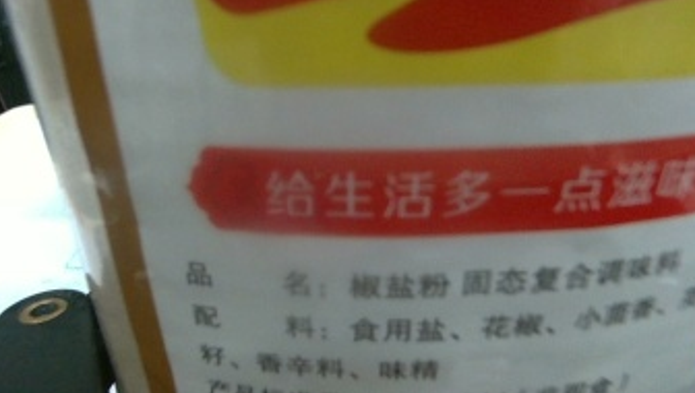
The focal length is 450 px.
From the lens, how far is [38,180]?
291 millimetres

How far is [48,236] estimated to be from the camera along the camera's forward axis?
233 millimetres

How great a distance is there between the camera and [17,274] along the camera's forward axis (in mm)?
206

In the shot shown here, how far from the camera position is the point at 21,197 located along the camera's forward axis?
27.1cm

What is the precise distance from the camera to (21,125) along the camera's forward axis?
0.43 m

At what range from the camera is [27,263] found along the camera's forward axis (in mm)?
214

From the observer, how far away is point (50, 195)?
27.4 centimetres
